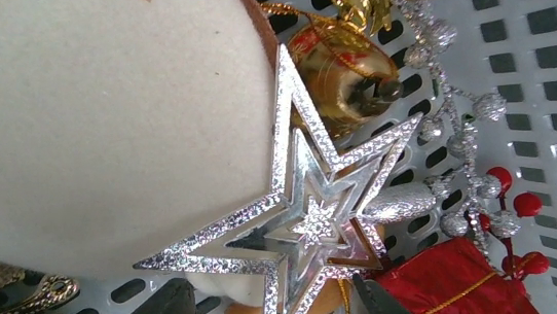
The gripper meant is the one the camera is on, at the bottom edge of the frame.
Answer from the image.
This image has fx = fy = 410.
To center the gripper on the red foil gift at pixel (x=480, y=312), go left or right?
right
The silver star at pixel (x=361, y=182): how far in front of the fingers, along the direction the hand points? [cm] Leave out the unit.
2.8
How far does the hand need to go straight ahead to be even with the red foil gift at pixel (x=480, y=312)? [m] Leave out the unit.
0.012
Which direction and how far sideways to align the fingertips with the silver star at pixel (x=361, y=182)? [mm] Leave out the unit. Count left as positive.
-24
